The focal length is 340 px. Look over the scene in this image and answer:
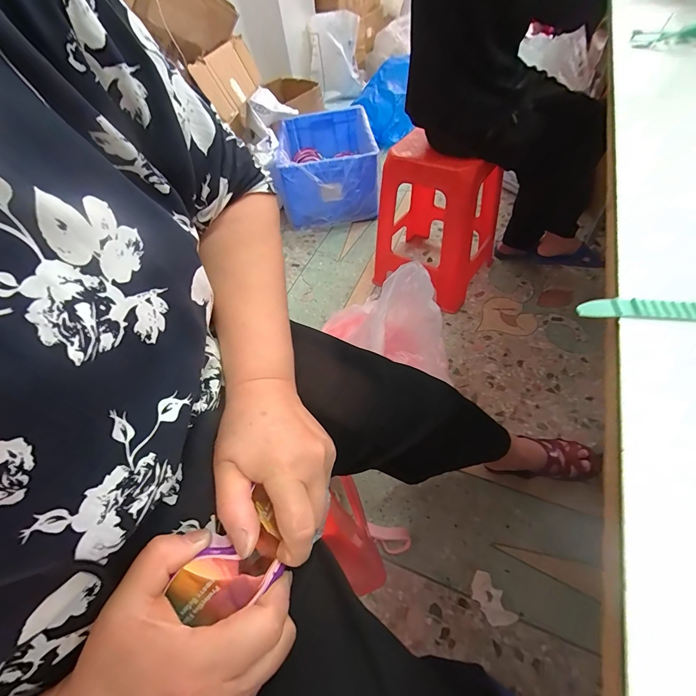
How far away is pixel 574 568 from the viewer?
72.5cm

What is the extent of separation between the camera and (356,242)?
5.212 ft

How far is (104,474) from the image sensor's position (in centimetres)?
18.4

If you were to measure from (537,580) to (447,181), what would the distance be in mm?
979

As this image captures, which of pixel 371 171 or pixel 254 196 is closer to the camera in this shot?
pixel 254 196

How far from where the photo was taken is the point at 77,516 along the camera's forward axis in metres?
0.171

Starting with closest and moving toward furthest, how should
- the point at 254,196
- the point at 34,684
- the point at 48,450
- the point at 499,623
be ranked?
1. the point at 48,450
2. the point at 34,684
3. the point at 254,196
4. the point at 499,623

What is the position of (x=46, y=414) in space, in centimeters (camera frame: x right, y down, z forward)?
(-13.3, 3.0, 15.1)

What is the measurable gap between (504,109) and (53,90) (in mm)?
979

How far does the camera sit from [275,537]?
24.7cm

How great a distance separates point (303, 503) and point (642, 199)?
3.689 feet

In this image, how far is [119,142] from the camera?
18.7cm

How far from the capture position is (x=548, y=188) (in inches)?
45.75

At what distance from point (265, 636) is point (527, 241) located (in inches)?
63.62

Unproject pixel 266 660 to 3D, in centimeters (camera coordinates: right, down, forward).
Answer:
(-4.6, 17.4, 19.1)

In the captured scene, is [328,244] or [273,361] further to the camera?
[328,244]

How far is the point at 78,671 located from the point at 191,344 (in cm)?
18.3

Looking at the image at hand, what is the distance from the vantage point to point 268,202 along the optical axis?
0.313m

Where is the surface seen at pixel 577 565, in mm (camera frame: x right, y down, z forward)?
(486, 462, 726)

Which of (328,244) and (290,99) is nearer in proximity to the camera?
(328,244)

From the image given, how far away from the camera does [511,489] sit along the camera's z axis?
845 millimetres

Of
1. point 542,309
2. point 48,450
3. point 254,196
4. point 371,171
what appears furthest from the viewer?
point 371,171

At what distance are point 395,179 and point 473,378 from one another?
2.122ft
